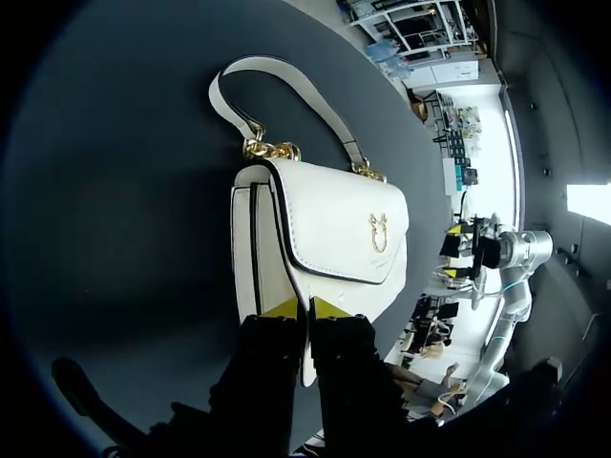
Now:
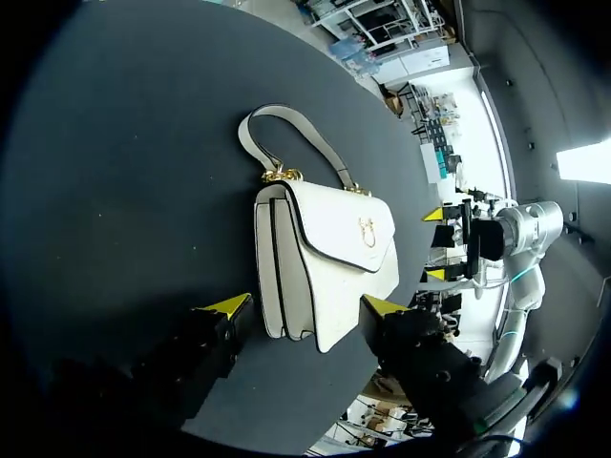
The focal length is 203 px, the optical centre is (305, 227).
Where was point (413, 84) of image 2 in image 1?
[440, 93]
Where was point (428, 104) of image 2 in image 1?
[452, 114]
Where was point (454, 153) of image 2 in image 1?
[471, 166]
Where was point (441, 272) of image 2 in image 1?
[453, 271]
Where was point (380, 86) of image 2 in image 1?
[408, 90]
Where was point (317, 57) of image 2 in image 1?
[387, 87]
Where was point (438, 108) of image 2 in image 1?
[461, 120]
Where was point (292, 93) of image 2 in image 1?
[379, 126]
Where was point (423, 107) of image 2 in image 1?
[447, 117]
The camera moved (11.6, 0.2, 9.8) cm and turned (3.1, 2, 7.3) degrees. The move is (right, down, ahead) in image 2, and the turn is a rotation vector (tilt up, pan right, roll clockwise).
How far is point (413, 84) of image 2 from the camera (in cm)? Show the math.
Match in image 1: (440, 93)
Lens distortion: too large to triangulate
Estimated depth ≈ 350.6 cm
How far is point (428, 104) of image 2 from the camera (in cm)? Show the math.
Match in image 1: (452, 114)
Lens distortion: too large to triangulate
Estimated depth ≈ 377.4 cm
